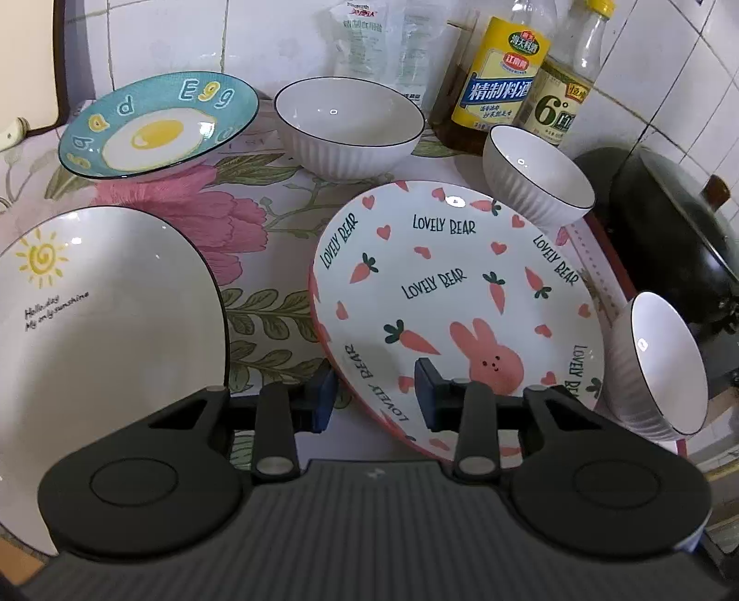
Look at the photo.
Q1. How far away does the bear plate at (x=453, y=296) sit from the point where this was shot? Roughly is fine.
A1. about 23 cm

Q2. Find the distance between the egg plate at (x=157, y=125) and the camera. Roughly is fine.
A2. about 26 cm

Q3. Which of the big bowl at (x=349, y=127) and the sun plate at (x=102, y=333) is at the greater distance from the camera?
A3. the big bowl

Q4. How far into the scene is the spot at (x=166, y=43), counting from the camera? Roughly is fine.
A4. about 25 cm

